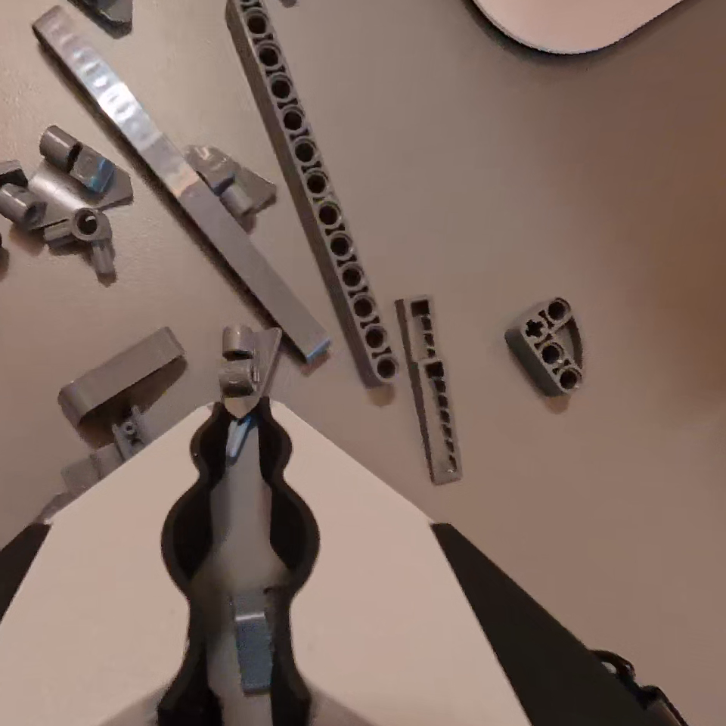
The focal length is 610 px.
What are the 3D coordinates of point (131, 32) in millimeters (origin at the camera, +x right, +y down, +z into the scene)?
(-59, -80, 159)

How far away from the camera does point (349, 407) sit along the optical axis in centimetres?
16.2

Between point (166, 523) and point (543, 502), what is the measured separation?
11.7 cm

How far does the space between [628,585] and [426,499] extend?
0.204ft

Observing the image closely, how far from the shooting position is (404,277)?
0.561 ft

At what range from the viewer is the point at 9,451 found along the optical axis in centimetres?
13.5

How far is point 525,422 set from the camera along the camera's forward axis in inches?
6.90

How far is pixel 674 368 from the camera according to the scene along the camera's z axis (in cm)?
19.0

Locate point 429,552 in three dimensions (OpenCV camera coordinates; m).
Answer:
(0.009, 0.028, 0.089)

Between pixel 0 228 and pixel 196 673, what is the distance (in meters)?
0.12

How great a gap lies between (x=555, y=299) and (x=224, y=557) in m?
0.11

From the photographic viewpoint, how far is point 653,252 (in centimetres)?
19.2

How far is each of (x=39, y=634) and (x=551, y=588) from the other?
0.466ft

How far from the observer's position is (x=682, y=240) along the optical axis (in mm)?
195

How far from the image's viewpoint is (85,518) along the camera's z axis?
0.280ft

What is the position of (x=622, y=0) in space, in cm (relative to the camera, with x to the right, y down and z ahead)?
(6.3, -9.0, 19.4)

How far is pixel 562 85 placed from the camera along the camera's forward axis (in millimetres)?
191
